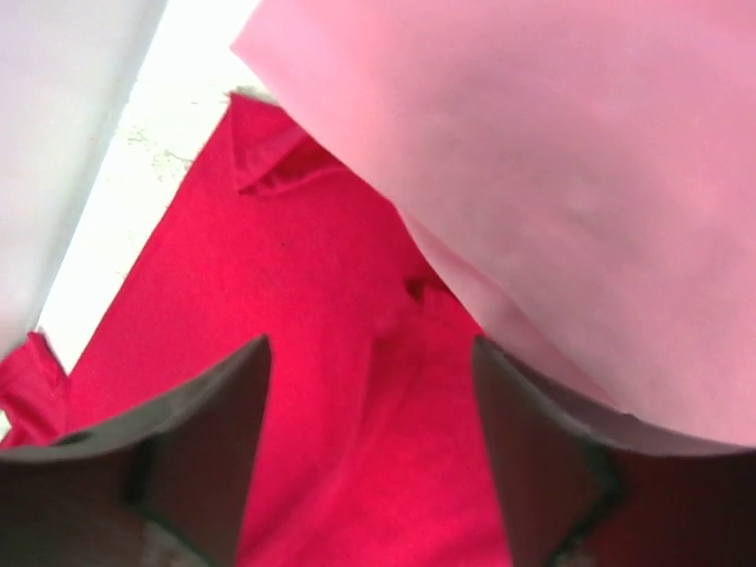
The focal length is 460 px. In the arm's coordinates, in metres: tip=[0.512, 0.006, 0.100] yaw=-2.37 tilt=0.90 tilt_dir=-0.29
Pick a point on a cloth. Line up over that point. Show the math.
Cloth: at (558, 148)
Going straight down, the gripper lands at: (462, 311)
Gap right in the image ≈ 0.056 m
Gap up in the image ≈ 0.057 m
Image right, in the arm's axes = (cos(yaw), sin(yaw)) = (cos(-2.37), sin(-2.37)) = (-0.717, -0.697)
Image up, in the arm's axes = (-sin(yaw), cos(yaw)) = (0.697, -0.717)
Move = gap right × image right + gap up × image up = 0.056 × (-0.717, -0.697) + 0.057 × (0.697, -0.717) = (0.000, -0.080) m
New position = tip + move = (0.512, 0.006) + (0.000, -0.080) = (0.512, -0.074) m
Distance to move = √(0.000² + (-0.080)²) = 0.080 m
Lined up already (within 0.02 m)? 0.080 ≥ 0.02, so no
